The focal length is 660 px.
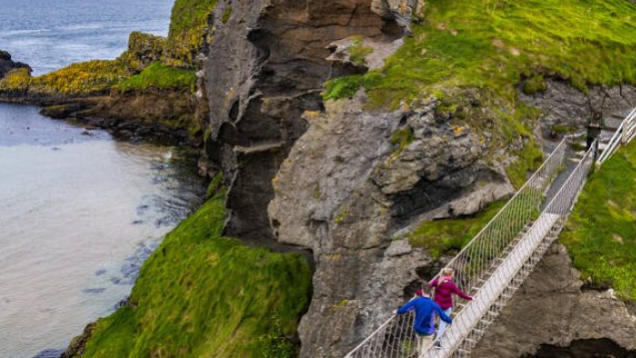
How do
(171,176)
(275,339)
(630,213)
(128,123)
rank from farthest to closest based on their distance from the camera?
1. (128,123)
2. (171,176)
3. (275,339)
4. (630,213)

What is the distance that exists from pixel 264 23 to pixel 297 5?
6.24 feet

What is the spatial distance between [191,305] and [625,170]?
1774 cm

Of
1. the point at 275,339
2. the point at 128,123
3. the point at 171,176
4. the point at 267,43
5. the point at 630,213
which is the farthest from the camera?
the point at 128,123

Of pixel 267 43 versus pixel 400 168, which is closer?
pixel 400 168

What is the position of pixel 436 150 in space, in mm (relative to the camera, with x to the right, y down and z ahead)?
(3445, -859, 19899)

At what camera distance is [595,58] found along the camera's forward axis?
86.6 ft

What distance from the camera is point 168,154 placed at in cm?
6352

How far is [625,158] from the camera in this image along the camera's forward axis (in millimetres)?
21440

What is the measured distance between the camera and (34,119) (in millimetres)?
76314

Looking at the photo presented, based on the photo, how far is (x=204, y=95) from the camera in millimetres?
54286

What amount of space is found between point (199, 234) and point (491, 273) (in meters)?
20.8

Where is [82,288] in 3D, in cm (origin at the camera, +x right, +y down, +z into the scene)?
(-1366, 631, 3803)

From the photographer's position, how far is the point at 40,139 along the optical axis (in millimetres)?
67663

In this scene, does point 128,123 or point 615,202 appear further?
point 128,123

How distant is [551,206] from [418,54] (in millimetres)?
7874

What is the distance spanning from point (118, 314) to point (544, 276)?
2068 cm

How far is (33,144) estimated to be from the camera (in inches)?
2585

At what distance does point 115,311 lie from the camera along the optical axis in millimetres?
33538

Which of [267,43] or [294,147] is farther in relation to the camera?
[267,43]

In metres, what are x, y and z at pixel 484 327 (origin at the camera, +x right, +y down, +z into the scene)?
(3.65, 3.25, 15.46)

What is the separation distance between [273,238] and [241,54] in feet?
33.2

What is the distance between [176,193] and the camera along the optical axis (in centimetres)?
5346
